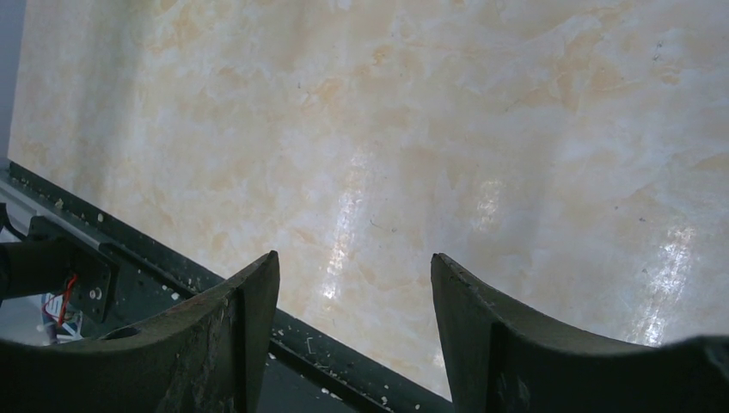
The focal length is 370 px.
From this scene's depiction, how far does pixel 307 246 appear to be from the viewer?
291 millimetres

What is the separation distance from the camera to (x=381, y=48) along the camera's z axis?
26.1 cm

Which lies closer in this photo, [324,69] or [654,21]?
[654,21]

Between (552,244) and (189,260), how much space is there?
0.318m

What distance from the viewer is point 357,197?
27.0cm

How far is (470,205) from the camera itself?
23.1 cm

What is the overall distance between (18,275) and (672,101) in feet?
1.884

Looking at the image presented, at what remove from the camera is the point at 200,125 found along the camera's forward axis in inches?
13.76

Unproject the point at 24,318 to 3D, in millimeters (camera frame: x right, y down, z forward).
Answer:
(-466, 150, 503)

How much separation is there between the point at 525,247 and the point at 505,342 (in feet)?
0.517

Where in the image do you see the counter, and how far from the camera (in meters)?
(431,129), 0.244 meters

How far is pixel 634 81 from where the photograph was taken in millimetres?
192

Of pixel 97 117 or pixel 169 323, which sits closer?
pixel 169 323

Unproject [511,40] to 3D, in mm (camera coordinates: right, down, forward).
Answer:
(87, -101, 220)

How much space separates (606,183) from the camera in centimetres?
19.8

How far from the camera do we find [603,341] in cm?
6.9

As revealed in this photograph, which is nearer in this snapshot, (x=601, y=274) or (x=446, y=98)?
(x=601, y=274)

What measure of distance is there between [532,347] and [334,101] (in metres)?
0.245
